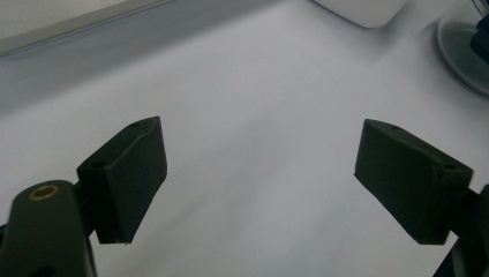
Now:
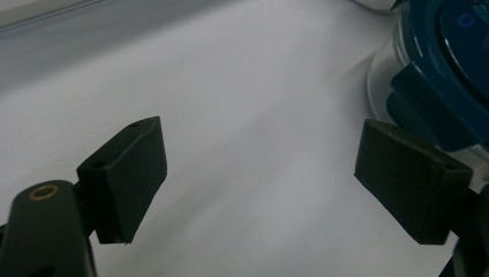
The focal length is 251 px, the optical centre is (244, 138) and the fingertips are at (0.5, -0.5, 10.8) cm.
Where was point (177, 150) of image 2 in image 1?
[177, 151]
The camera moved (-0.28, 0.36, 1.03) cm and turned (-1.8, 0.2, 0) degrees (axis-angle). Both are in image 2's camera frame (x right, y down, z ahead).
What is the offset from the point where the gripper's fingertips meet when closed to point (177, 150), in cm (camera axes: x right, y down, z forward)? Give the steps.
Match in image 1: (177, 151)
Lens distortion: small
Corrected for the turn = (177, 151) rotated by (1.8, -0.2, 0) degrees = (176, 143)
Disparity in y = 143 − 150 = -7 px, too small to triangulate
Depth by eye ≈ 15.6 cm
Right of the camera = (x − centre x) × depth / focal length = (177 − 244) × 15.6 / 251 = -4.2 cm
Down from the camera = (y − centre y) × depth / focal length = (150 − 138) × 15.6 / 251 = 0.7 cm
From the fingertips = (right, down, depth) − fingertips = (-4.2, 0.7, 15.6) − (0.5, -0.5, 10.8) = (-4.7, 1.2, 4.8) cm
If I closed now, would that point be between the fingertips? no
